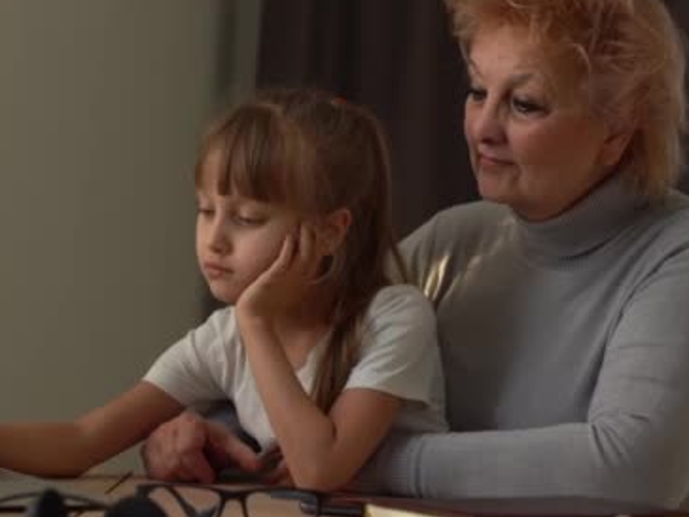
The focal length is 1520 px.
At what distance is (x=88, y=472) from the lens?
1721mm

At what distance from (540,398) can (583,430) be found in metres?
0.21

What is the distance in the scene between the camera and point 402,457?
60.0 inches

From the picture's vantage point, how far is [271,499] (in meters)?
1.40

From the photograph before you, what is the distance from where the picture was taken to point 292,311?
1738 millimetres

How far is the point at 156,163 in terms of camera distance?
311 cm

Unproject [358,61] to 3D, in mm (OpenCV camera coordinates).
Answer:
(28, -400, 3100)

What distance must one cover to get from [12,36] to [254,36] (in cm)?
64

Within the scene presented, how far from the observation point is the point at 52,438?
166cm

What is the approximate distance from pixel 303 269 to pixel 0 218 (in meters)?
1.31

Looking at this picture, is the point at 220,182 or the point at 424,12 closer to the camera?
the point at 220,182

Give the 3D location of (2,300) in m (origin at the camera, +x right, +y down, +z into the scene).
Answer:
(-0.64, 0.08, 2.82)

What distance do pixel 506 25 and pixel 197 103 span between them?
155cm

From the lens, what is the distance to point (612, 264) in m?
1.69

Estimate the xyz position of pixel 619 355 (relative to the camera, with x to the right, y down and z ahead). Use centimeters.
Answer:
(28, 10, 156)

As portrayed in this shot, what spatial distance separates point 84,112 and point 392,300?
4.77 ft

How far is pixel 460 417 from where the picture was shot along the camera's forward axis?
175 centimetres

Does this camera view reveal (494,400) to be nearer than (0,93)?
Yes

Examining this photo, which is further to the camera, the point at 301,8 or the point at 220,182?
the point at 301,8

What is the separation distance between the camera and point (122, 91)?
3.04 m

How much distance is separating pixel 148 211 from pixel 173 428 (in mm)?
1500
